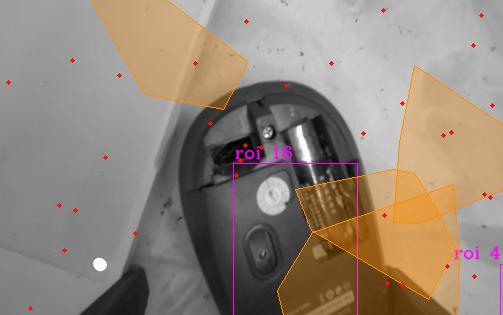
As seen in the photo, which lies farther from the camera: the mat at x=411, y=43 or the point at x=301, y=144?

mat at x=411, y=43

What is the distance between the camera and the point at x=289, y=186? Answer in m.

0.077

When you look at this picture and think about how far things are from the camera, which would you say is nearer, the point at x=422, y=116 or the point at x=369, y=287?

point at x=369, y=287

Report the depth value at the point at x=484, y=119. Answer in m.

0.105

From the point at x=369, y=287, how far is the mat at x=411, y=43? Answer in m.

0.097

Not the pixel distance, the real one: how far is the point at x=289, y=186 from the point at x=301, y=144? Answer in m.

0.013

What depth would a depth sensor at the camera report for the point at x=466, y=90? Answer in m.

0.105

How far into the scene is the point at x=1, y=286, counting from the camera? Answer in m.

0.095

